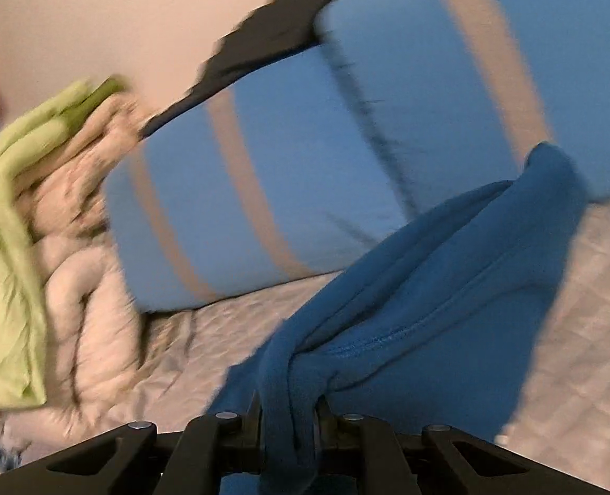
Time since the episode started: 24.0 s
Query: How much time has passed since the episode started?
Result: 24.0 seconds have passed since the episode started.
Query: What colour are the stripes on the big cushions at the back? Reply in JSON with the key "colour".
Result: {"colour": "beige"}
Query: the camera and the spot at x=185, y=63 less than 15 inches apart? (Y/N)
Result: N.
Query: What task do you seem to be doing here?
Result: I seem to be picking up a piece of dark blue clothing or cloth, perhaps to fold or tidy it.
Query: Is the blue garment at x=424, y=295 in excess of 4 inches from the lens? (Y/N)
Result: Y.
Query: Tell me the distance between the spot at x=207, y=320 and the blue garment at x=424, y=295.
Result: Approximately 25.2 inches.
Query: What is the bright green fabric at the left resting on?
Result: A pile of cream, fluffy bedding
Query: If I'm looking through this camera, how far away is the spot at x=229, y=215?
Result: Approximately 22.5 inches.
